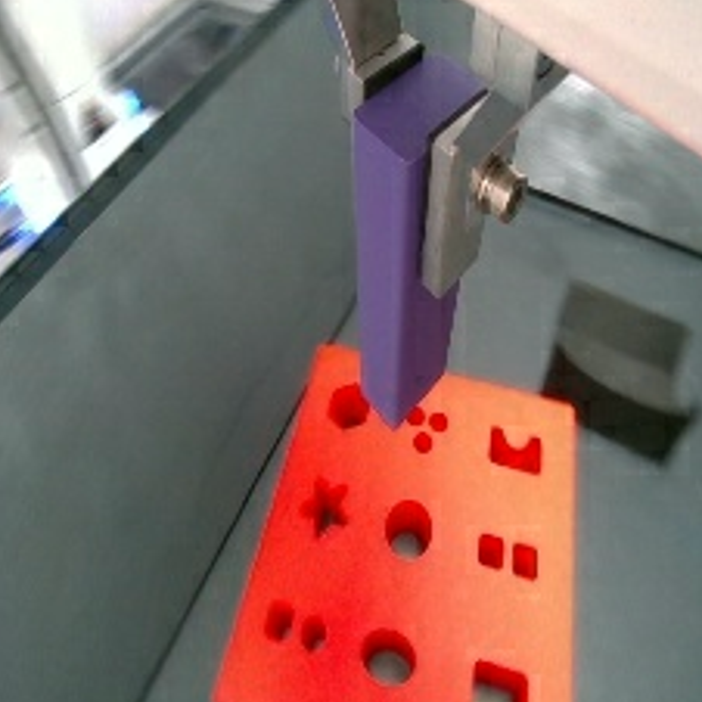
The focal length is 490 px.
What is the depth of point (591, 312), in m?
0.498
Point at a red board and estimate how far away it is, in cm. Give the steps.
Position in the image: (436, 551)
Edges: (265, 535), (573, 535)
Span in pixels = 573 - 265 = 308 px
Real span ≈ 23.1 cm
Depth = focal length * real span / span in pixels = 490 * 23.1 / 308 = 36.8 cm
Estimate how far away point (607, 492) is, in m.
0.430
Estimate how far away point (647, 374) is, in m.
0.478
